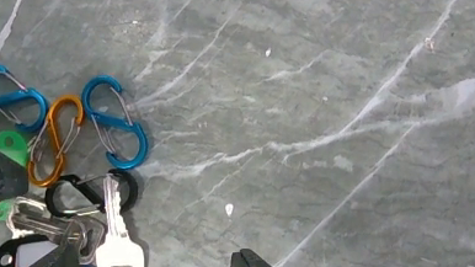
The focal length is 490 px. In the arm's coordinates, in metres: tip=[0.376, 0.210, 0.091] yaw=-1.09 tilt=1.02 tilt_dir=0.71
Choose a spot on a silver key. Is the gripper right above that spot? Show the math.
Silver key: at (118, 256)
Where the gripper would land: (226, 249)
Error right in the picture ≈ -0.053 m
Error up in the picture ≈ -0.004 m
Picture right, in the arm's axes = (cos(yaw), sin(yaw)) = (cos(-1.09), sin(-1.09)) = (0.462, -0.887)
Picture up, in the arm's axes = (-sin(yaw), cos(yaw)) = (0.887, 0.462)
Move = error right · picture right + error up · picture up = -0.053 · (0.462, -0.887) + (-0.004) · (0.887, 0.462) = (-0.028, 0.045) m
Target = tip + move = (0.376, 0.210) + (-0.028, 0.045) = (0.348, 0.255) m
Length of the move = √((-0.028)² + 0.045²) = 0.053 m
Lined up (within 0.02 m)? 0.053 ≥ 0.02, so no
